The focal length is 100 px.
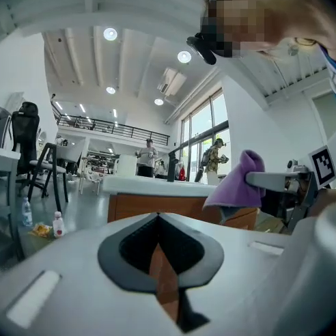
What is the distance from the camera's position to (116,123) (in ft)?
17.984

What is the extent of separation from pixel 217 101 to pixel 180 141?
114.65 inches

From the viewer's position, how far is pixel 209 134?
426.2cm

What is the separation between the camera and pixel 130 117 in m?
5.635

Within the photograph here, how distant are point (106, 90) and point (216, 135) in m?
6.223

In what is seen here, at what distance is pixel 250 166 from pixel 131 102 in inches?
267.99

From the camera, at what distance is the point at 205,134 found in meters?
4.400

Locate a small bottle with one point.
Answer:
[58,224]

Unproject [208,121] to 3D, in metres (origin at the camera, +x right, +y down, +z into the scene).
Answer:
(1.873, -2.106, 4.382)

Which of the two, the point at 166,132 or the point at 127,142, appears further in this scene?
the point at 166,132

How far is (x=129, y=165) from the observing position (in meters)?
0.248

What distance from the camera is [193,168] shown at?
5.020m

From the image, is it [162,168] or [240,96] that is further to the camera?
[162,168]

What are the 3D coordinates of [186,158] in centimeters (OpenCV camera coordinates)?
(100.2, -48.8, 544.6)

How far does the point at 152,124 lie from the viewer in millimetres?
6265

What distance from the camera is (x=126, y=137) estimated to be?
574.0 cm

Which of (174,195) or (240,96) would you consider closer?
(174,195)

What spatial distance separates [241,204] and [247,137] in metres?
3.259
